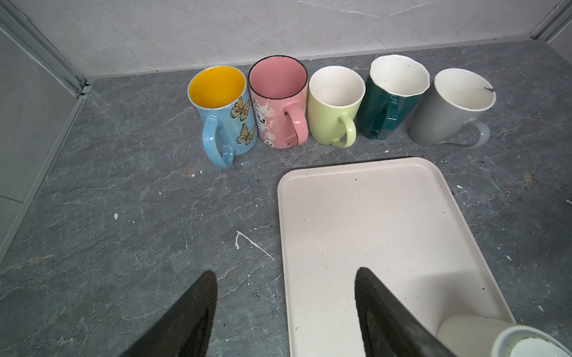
Can I get the width of the pale green mug near (336,84)? Use a full sentence. Answer: Measured across, the pale green mug near (336,84) comes to 7.2 centimetres.
Does the blue butterfly mug near (217,91) fit in 20 centimetres of space side to side? Answer: yes
width of the pink mug near (277,75)? Use a full sentence. Answer: The span of the pink mug near (277,75) from edge to edge is 7.9 centimetres.
what is distance of the pink mug near (277,75) to the camera
Use a full sentence. Answer: The distance from the camera to the pink mug near (277,75) is 32.0 centimetres.
